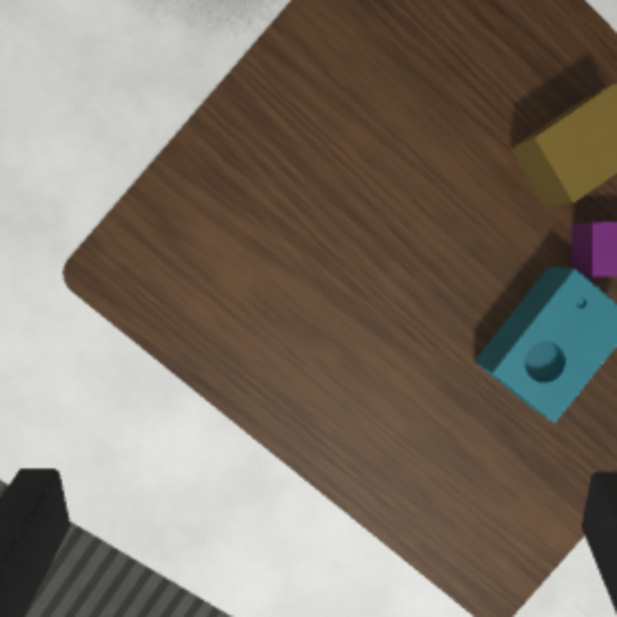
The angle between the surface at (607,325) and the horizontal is 0 deg.
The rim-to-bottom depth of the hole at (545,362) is 0.5 in.
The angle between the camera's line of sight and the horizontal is 85 deg.
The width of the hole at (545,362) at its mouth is 0.9 in.
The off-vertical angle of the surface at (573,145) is 90 deg.
